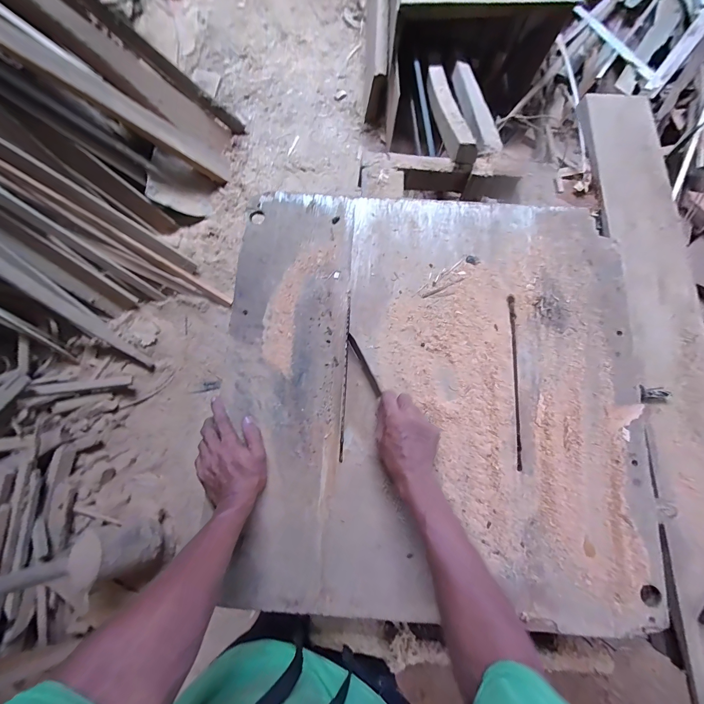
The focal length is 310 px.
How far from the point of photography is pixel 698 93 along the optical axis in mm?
1104

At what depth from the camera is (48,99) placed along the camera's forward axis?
1224 mm

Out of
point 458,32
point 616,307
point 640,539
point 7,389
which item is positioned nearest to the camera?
point 640,539

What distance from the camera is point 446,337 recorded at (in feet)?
1.898

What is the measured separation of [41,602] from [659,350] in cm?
180.9

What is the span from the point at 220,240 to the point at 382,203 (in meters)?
1.001

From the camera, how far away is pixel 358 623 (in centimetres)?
58.0

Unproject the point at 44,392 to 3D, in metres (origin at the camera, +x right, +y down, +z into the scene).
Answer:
(-1.071, 0.141, 1.084)

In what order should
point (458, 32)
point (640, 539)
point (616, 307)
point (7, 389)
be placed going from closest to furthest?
point (640, 539), point (616, 307), point (7, 389), point (458, 32)

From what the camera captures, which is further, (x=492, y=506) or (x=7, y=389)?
(x=7, y=389)

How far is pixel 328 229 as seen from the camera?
619mm

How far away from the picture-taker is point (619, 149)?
0.782 m

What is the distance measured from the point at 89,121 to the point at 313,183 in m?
0.927

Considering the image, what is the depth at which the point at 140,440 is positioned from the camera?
3.863 ft

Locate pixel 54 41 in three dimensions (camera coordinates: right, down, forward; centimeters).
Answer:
(-120.3, -125.5, 125.9)

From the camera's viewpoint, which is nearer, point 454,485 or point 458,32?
point 454,485

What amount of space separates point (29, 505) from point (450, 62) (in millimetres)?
2136

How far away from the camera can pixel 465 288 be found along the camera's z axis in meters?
0.595

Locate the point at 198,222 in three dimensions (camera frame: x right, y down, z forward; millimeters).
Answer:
(-691, -582, 1396)

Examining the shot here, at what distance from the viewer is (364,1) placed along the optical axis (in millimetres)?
1600

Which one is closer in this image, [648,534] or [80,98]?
[648,534]

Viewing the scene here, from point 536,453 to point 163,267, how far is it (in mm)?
1434

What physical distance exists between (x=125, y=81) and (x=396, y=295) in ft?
4.645
